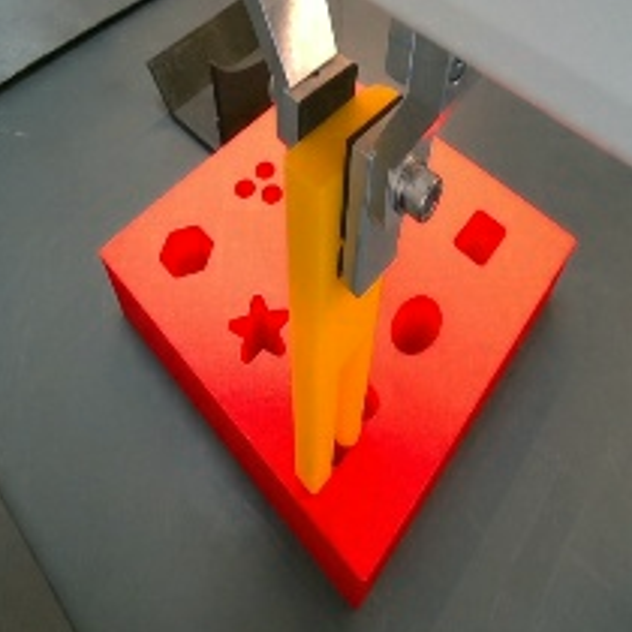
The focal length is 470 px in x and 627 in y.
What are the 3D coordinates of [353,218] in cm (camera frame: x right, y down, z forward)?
(1.0, -1.9, 12.2)

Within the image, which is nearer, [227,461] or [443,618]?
[443,618]

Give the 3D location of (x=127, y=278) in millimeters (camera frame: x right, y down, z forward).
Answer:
(-120, -18, 300)

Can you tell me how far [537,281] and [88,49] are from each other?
0.478 metres

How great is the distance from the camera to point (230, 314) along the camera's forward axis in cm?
28.8

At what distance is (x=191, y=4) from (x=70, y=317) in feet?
1.119

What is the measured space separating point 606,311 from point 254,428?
27.7 cm

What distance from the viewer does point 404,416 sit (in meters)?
0.259

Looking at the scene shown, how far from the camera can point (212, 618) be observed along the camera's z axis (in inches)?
10.05

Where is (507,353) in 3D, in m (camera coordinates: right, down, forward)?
(0.113, 0.017, 0.280)

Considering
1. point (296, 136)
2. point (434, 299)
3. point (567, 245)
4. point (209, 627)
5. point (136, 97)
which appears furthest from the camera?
point (136, 97)

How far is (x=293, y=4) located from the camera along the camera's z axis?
0.371 ft

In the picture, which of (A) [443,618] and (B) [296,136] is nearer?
(B) [296,136]

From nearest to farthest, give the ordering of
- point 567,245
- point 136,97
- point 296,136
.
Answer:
point 296,136, point 567,245, point 136,97

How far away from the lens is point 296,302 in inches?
5.97

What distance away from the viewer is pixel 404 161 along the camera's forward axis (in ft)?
0.356

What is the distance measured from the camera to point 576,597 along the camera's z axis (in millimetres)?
264

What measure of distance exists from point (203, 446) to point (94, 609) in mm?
90

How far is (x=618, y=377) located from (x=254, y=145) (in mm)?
291

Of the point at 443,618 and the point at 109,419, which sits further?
the point at 109,419

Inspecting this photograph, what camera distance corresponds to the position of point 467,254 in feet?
1.149

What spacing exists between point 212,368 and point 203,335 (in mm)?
19

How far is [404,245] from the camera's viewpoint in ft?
1.038
